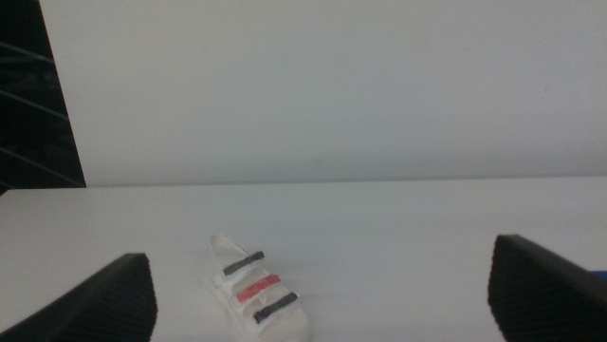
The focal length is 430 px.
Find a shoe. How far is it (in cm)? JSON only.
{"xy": [256, 294], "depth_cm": 33.3}
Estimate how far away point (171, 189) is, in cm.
59.7
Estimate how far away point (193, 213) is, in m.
0.54
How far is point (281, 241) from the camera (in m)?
0.48
